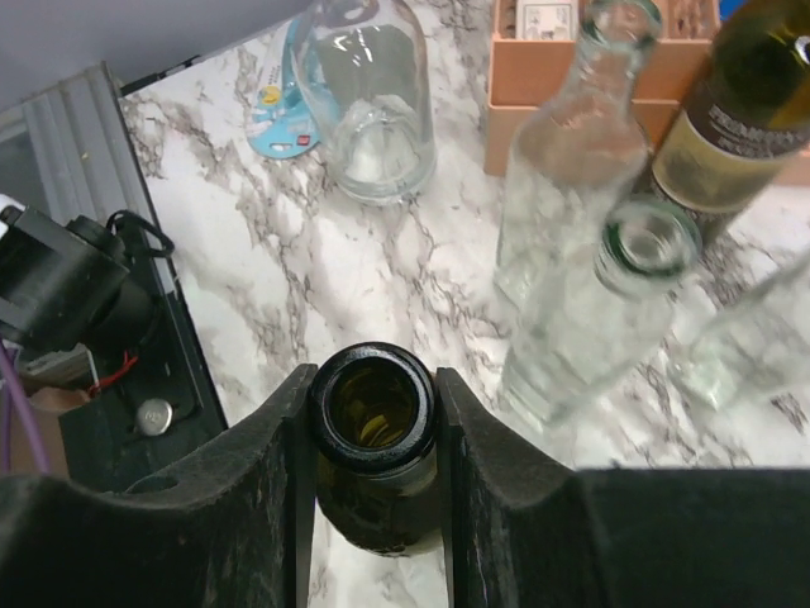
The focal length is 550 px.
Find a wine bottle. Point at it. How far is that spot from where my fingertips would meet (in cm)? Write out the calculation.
Where the fingertips would meet: pixel (382, 377), depth ~ 14.9 cm
Wine bottle: pixel (791, 44), depth ~ 24.9 cm
Forward = object depth - fingertip depth = 24.9 - 14.9 = 10.0 cm
Right of the fingertips ~ 18.4 cm
Down from the fingertips ~ -13.9 cm
Straight-line distance = sqrt(forward**2 + right**2 + down**2) = sqrt(10.0**2 + 18.4**2 + (-13.9)**2) = 25.1 cm
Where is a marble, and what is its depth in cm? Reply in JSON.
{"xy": [318, 272], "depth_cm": 46.2}
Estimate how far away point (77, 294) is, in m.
0.340
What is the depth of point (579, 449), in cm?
39.4
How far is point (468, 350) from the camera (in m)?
0.427
